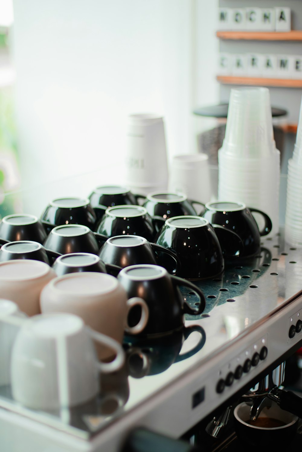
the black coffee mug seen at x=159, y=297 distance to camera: 101 cm
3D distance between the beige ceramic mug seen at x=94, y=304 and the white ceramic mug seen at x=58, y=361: 10 cm
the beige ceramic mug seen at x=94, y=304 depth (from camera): 95 cm
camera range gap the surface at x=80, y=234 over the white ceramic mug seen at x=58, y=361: 30 cm
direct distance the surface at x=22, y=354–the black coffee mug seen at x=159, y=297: 20 cm
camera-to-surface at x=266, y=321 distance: 109 cm
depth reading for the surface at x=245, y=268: 128 cm
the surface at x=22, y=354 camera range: 88 cm
